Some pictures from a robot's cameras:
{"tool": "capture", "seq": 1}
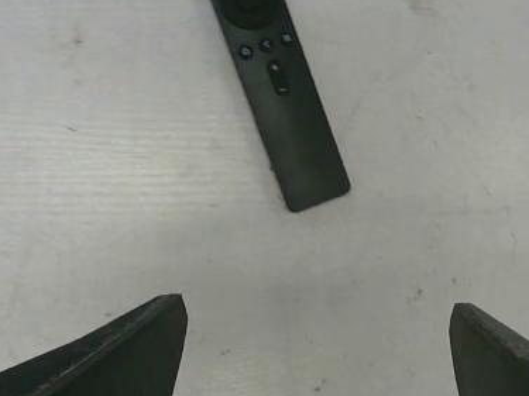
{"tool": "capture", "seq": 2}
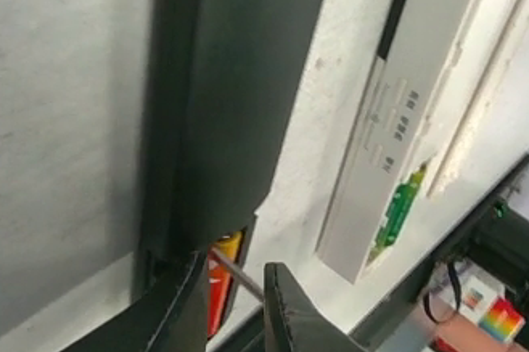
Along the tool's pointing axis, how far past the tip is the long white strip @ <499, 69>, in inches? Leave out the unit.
6.7

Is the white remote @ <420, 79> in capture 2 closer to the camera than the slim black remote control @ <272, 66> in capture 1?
yes

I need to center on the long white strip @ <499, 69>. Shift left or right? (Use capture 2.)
right

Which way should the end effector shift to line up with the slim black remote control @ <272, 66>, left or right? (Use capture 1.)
left

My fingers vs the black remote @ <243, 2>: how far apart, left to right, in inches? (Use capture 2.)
right 0.1

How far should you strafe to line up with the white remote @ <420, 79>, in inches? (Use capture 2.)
right 2.1

